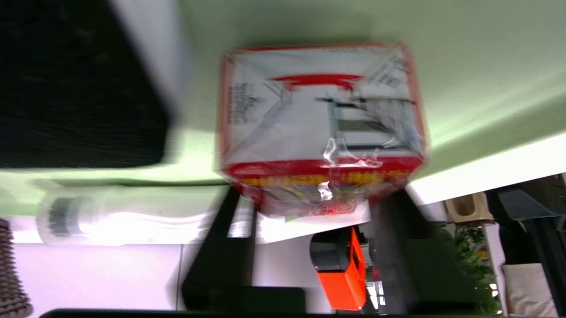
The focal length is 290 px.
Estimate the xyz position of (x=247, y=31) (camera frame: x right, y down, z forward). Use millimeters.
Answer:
(-10, -34, 76)

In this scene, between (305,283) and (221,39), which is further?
(305,283)

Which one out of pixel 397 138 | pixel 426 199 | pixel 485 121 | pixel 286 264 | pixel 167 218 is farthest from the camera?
pixel 286 264

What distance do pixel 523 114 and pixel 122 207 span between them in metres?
0.212

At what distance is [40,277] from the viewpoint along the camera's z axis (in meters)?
0.537

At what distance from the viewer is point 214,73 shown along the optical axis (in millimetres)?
92

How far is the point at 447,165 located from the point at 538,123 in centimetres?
4.2

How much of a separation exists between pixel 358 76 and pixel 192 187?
159mm

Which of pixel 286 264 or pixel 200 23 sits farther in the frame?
pixel 286 264

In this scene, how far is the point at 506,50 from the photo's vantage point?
8.3 centimetres

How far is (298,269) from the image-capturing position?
78.4 cm

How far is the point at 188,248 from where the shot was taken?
674 millimetres

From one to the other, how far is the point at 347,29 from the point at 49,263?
70.8 cm

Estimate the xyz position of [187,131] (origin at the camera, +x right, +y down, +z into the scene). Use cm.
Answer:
(-4.4, -1.3, 12.9)

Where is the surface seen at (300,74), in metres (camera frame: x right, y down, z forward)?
(0.003, -0.020, 0.065)

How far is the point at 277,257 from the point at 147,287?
1.036 ft

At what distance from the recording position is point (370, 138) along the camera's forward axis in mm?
60

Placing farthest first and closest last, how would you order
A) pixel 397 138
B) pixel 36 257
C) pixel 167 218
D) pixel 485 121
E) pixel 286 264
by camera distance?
pixel 286 264 > pixel 36 257 > pixel 167 218 > pixel 485 121 > pixel 397 138

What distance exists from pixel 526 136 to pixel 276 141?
117 mm

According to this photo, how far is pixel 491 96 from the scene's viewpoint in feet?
0.345

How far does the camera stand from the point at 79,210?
176mm

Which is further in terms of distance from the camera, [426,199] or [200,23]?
[426,199]

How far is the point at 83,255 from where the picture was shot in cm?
57.8
